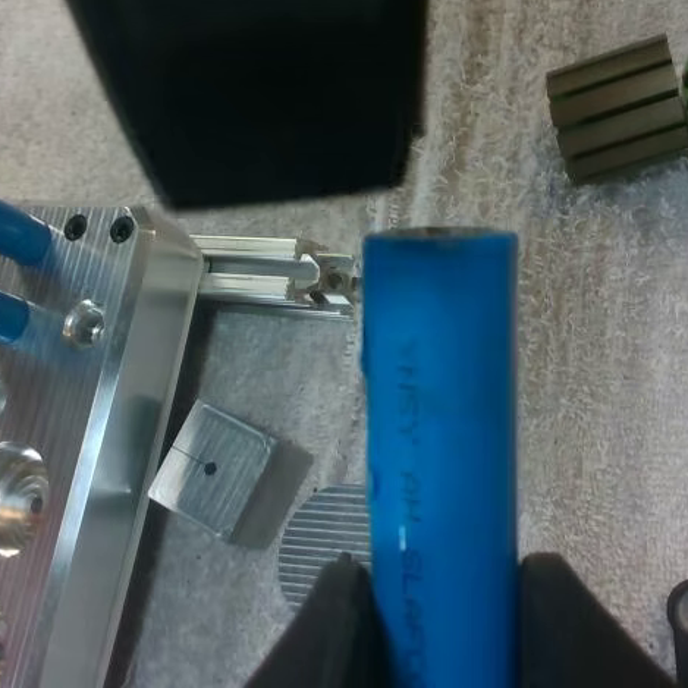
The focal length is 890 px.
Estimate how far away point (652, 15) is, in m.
0.331
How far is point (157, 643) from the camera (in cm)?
34.1
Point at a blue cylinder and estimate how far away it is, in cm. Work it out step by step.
Position in the image: (439, 288)
Opposite edges: (368, 458), (515, 458)
Size in pixels = 515 − 368 = 147 px
Real size ≈ 1.5 cm
Depth = focal length × real size ÷ size in pixels = 890 × 1.5 ÷ 147 = 9.1 cm
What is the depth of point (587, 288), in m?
0.313
